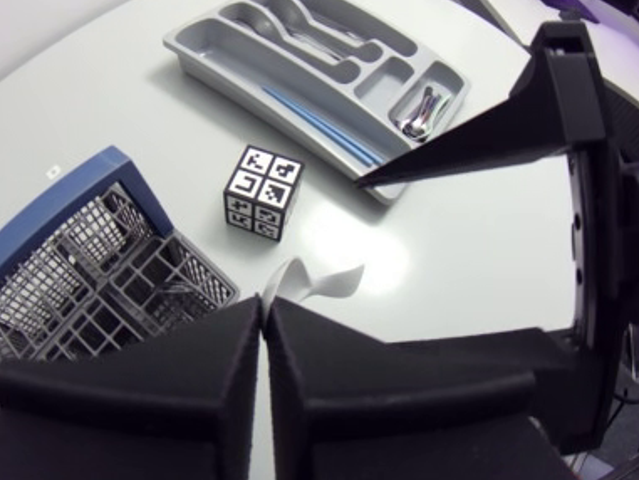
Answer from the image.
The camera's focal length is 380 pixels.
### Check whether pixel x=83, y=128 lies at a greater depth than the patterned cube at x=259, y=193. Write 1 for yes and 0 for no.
1

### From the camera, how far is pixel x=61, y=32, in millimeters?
476 mm.

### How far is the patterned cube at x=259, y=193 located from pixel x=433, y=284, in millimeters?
206 mm.

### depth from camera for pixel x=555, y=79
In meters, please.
0.093 m.

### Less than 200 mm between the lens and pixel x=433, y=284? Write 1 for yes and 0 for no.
0

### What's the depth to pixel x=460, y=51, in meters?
0.605 m.

